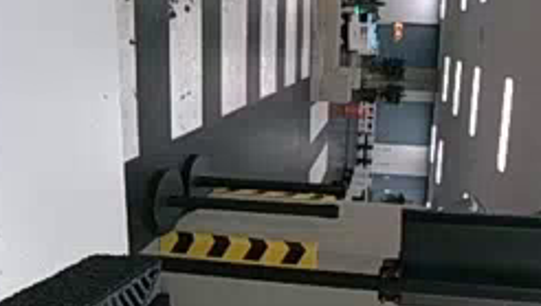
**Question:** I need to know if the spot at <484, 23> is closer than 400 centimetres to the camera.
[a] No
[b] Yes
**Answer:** [a]

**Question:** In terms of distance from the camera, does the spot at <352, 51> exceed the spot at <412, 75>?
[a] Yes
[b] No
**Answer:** [b]

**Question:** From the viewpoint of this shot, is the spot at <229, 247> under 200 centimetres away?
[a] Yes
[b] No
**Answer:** [b]

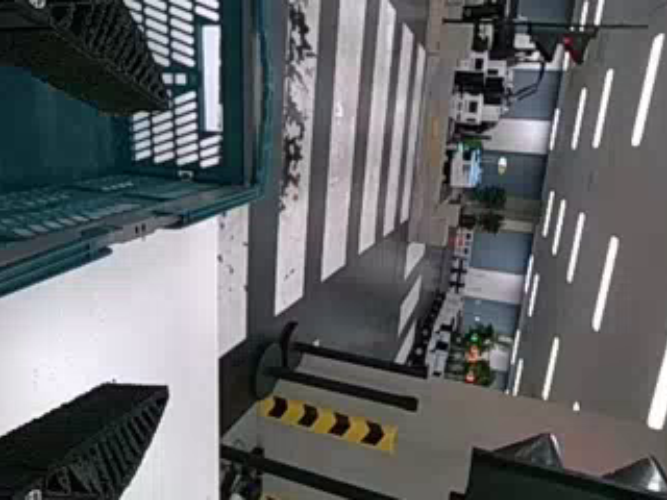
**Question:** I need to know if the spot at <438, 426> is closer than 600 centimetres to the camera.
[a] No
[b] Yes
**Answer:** [b]

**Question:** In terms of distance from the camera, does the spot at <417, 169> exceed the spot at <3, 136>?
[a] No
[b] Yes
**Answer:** [b]

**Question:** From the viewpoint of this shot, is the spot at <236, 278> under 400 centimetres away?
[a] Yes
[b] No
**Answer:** [a]

